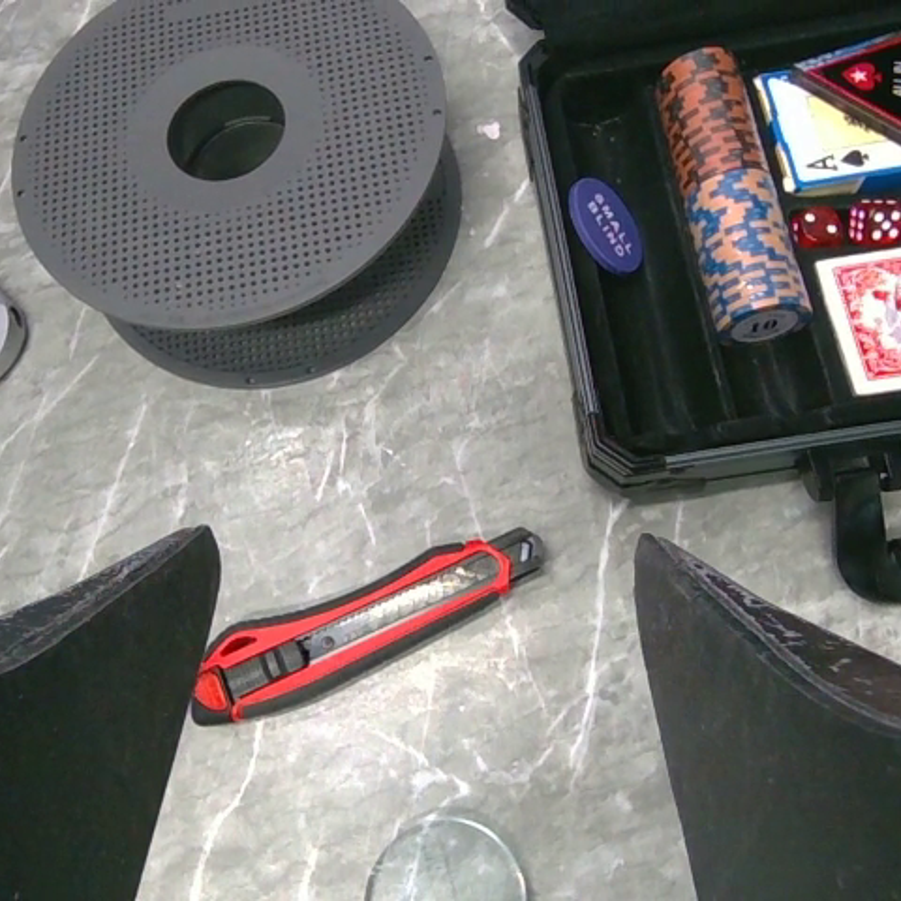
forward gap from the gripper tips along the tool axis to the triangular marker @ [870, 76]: 291 mm
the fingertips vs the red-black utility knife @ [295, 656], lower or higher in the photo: higher
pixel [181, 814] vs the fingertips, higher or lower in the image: lower
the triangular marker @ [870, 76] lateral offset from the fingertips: 194 mm right
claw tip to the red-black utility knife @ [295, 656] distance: 206 mm
